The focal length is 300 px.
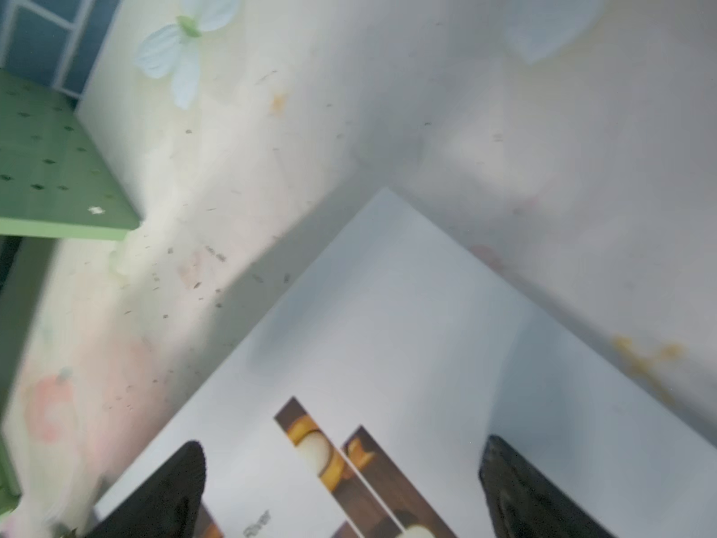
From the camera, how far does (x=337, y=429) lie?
0.14 meters

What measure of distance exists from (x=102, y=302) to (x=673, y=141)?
412 millimetres

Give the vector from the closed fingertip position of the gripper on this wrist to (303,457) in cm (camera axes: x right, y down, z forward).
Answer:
(-2.0, 3.2, 5.0)

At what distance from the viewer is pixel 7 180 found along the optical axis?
0.19 m

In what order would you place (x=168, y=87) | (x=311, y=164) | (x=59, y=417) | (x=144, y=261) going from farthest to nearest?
(x=59, y=417)
(x=144, y=261)
(x=168, y=87)
(x=311, y=164)

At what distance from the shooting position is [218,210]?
211mm

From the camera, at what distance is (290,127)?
18.4 centimetres

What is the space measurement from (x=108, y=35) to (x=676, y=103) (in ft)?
1.29

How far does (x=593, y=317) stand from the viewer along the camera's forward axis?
126 millimetres

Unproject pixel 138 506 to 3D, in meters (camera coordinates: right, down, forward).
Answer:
(-0.049, 0.049, 0.062)

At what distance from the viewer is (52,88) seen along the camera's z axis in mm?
287

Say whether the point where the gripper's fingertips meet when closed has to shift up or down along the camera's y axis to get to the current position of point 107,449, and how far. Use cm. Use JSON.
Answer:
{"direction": "down", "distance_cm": 12.4}

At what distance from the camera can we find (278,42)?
0.19 m

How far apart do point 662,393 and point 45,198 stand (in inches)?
13.91

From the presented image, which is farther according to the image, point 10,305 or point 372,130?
point 10,305

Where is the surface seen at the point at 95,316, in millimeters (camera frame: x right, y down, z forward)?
(-274, 46, 292)

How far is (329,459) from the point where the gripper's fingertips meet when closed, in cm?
5.6

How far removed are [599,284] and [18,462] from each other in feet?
2.33

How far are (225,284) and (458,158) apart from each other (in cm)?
16.6

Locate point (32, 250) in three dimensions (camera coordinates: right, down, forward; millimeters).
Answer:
(-415, -22, 353)

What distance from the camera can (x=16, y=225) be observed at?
0.573 feet

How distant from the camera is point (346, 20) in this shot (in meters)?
0.17

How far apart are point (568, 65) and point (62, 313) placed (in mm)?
484

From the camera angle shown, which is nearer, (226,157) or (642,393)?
(642,393)

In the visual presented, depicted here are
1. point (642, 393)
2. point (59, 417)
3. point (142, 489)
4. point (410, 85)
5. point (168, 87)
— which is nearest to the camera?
point (142, 489)

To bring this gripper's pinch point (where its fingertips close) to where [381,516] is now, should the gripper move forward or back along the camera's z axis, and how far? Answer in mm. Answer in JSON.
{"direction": "forward", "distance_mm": 37}

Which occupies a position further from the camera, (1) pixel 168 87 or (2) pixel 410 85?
(1) pixel 168 87
